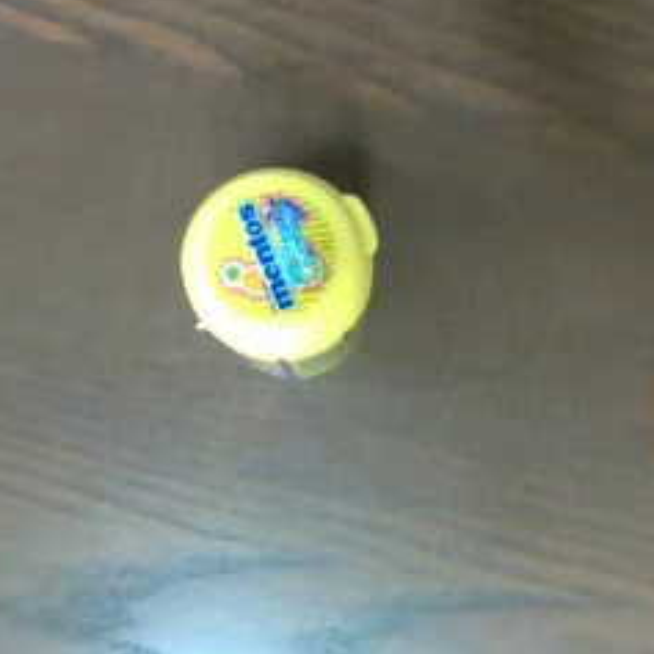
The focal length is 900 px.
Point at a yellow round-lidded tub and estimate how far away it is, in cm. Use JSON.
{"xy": [282, 233], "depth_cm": 25.9}
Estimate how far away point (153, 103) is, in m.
0.352
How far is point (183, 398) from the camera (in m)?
0.346
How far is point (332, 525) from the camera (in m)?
0.347
